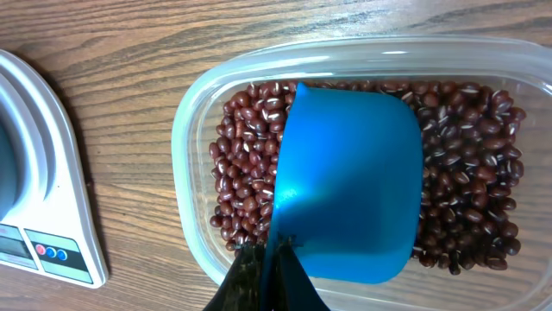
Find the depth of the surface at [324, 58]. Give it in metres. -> 0.098
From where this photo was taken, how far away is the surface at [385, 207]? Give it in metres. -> 0.094
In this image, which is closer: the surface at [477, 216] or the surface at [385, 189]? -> surface at [385, 189]
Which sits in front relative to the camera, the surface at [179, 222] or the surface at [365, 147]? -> surface at [365, 147]
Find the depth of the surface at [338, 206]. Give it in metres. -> 0.092
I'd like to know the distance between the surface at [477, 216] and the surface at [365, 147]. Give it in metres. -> 0.070
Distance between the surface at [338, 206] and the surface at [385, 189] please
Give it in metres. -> 0.018
